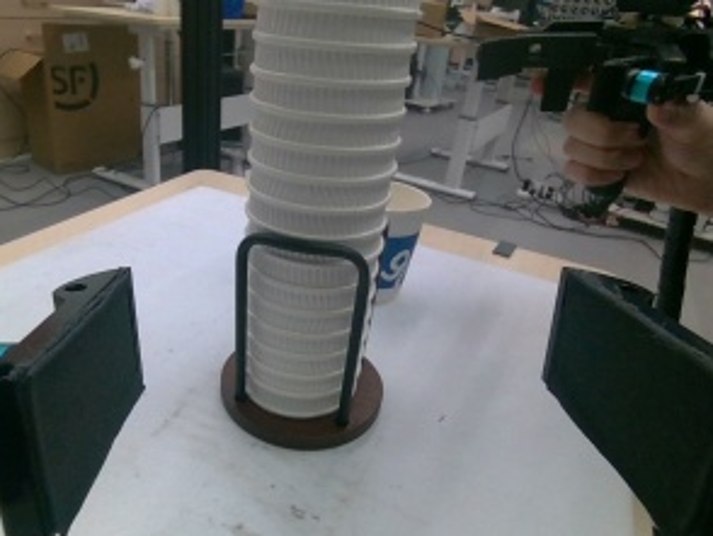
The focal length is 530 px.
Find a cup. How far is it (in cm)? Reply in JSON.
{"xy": [408, 207], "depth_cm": 42.9}
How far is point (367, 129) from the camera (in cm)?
24.0
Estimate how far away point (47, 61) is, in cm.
223.5
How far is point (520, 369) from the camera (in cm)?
40.5
